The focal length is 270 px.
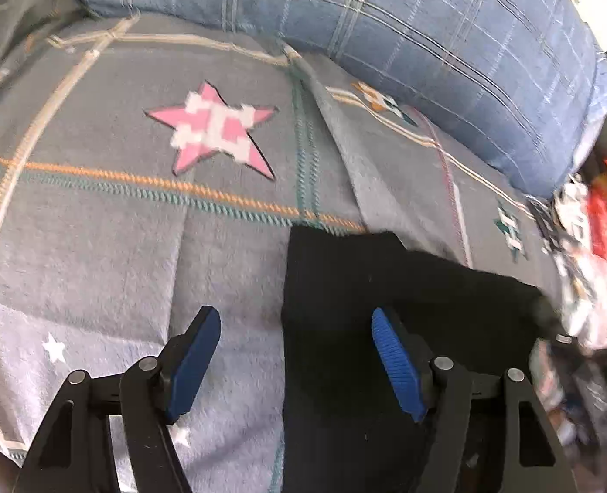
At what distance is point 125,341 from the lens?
0.11 metres

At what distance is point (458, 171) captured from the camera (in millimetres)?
291

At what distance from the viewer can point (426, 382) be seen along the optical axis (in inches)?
2.71

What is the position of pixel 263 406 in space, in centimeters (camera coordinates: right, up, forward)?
(-2.2, -9.2, 13.3)

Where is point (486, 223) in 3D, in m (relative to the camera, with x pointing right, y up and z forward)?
(0.227, 0.026, 0.275)

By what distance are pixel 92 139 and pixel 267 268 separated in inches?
6.19

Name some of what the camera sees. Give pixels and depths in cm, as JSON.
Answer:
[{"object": "grey patterned blanket", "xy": [114, 238], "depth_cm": 12.6}, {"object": "black pants", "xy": [344, 324], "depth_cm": 14.6}, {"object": "blue plaid pillow", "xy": [419, 42], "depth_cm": 26.2}]

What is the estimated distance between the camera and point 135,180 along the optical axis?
5.52 inches

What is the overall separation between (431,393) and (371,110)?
0.932 ft

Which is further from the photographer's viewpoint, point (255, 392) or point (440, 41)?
point (440, 41)

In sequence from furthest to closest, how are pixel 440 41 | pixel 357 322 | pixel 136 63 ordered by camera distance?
pixel 440 41 > pixel 136 63 > pixel 357 322

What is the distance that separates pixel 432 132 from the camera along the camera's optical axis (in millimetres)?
309

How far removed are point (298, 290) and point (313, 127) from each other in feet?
0.45

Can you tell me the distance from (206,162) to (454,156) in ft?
1.02

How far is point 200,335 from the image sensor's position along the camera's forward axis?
92mm

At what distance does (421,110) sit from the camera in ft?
1.18

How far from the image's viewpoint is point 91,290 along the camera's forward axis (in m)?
0.11

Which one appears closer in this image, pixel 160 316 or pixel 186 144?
pixel 160 316
